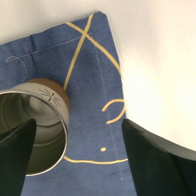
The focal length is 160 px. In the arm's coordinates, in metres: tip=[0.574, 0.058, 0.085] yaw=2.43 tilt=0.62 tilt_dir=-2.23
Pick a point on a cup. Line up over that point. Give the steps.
Cup: pixel (46, 110)
Spot straight below the gripper: (80, 104)
Error right in the picture ≈ -0.042 m
Error up in the picture ≈ -0.009 m
Picture right, in the arm's axes = (cos(yaw), sin(yaw)) = (cos(2.43), sin(2.43)) = (-0.757, 0.653)
Picture up, in the arm's axes = (-sin(yaw), cos(yaw)) = (-0.653, -0.757)
Move = error right * picture right + error up * picture up = -0.042 * (-0.757, 0.653) + (-0.009) * (-0.653, -0.757) = (0.038, -0.021) m
Goal = tip + move = (0.574, 0.058) + (0.038, -0.021) = (0.612, 0.037) m
Length of the move = sqrt(0.038^2 + (-0.021)^2) = 0.043 m
Lined up already (within 0.02 m)? 0.043 >= 0.02, so no
